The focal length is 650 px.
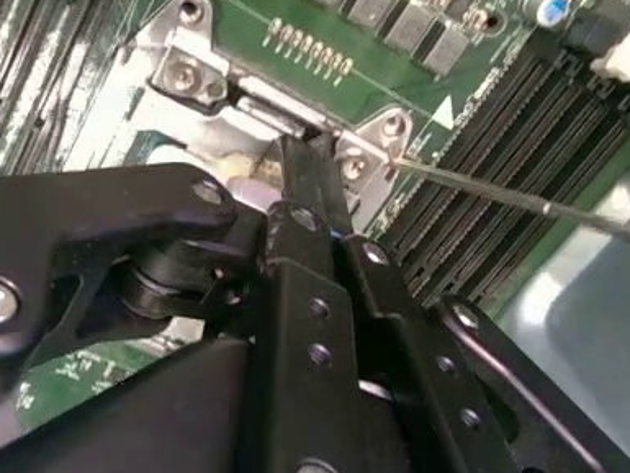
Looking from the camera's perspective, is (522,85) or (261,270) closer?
(261,270)

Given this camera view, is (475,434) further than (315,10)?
No

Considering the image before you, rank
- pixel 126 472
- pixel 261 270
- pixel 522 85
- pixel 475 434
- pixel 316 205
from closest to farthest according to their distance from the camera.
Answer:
pixel 126 472 → pixel 475 434 → pixel 261 270 → pixel 316 205 → pixel 522 85

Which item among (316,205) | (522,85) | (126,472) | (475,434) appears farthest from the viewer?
(522,85)

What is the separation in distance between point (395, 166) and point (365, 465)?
0.10m

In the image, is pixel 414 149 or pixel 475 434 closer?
pixel 475 434

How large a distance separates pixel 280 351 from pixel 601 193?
0.13m

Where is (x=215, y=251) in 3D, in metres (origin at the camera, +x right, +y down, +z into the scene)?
(-0.017, 0.002, 0.108)

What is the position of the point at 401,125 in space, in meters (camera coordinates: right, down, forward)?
(0.022, -0.028, 0.164)

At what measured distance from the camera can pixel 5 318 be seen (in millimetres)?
65

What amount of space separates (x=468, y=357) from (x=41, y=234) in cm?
7.4

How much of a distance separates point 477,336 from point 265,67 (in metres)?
0.08

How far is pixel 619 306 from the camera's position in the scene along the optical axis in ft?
0.57

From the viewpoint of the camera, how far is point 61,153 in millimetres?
153

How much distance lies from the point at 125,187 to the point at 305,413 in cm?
4.7

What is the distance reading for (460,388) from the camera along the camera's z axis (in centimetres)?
9.4

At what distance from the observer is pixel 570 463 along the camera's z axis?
0.10 meters

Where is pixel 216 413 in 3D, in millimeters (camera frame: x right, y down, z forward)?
(-11, 21, 75)

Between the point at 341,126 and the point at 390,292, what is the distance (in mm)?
54

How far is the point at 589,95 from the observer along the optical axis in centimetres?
16.4

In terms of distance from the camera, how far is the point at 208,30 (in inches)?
5.66

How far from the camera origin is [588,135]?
170mm

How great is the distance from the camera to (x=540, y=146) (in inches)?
6.68
